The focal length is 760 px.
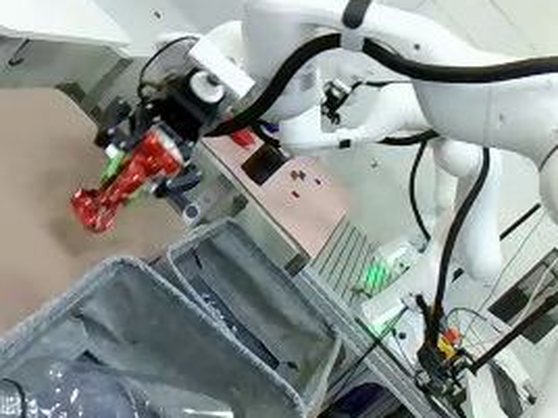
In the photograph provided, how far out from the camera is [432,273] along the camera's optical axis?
1.906m

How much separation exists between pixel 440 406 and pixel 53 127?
1.322m

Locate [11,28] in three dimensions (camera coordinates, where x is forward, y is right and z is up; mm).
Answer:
(1142, -424, 298)

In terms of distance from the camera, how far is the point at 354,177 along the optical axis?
313.3 centimetres

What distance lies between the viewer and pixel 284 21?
0.862 meters

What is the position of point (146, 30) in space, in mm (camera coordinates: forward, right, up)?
(2314, -407, 569)

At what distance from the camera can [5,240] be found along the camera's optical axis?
691 millimetres

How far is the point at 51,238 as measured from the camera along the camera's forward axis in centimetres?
76.3

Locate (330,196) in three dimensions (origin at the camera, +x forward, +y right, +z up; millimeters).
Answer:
(2526, 172, 43)

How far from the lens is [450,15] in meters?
3.216

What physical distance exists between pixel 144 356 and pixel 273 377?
11.9cm

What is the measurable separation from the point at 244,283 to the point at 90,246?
244 millimetres

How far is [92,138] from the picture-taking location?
3.426 ft

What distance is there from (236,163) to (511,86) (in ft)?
4.105

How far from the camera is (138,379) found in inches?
25.85

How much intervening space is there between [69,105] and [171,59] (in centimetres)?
30.1

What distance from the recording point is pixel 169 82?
32.21 inches

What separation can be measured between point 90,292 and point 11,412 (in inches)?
4.89
